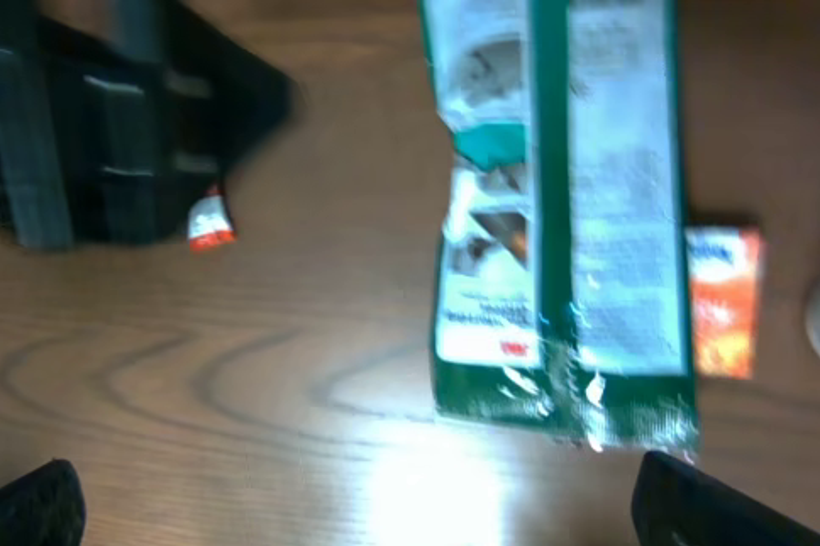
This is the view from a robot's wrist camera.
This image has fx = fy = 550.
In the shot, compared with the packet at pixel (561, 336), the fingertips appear lower.
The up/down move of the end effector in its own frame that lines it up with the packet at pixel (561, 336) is 0.067 m down.
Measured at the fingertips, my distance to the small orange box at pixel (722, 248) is 0.271 m.
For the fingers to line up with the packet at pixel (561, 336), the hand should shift 0.113 m to the right.
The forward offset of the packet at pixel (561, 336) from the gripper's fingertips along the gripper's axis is 0.188 m.
